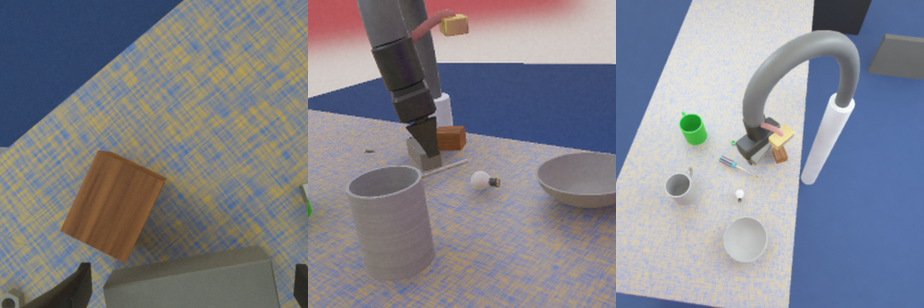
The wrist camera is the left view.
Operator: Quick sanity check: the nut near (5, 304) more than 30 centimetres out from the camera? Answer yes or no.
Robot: No
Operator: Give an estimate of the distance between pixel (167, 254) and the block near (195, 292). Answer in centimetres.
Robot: 3.3 centimetres
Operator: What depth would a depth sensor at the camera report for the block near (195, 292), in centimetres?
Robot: 15.6 centimetres
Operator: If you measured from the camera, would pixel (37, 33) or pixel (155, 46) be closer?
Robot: Pixel (155, 46)
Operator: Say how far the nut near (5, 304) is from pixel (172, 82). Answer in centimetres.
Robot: 16.8 centimetres
